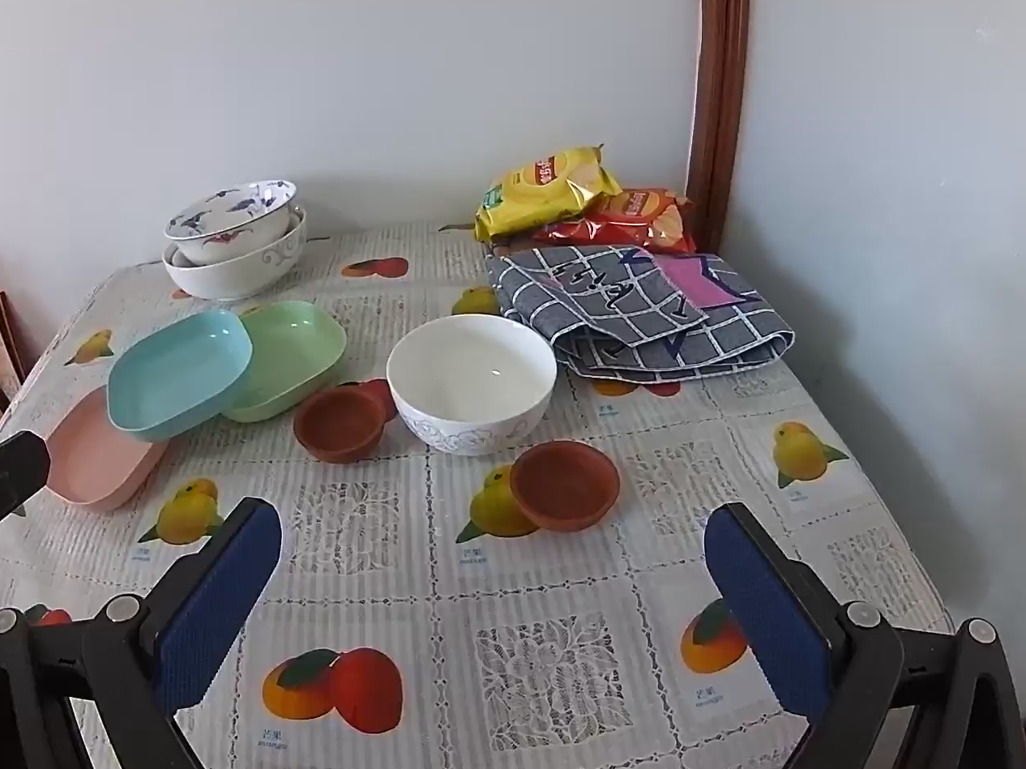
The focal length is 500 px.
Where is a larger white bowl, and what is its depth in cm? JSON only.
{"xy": [472, 381], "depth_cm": 40.3}
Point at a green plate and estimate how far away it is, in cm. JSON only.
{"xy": [297, 340], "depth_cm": 48.1}
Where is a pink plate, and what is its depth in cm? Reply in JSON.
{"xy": [99, 465], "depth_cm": 34.0}
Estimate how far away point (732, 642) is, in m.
0.24
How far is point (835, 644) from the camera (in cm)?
5.6
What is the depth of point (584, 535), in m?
0.31
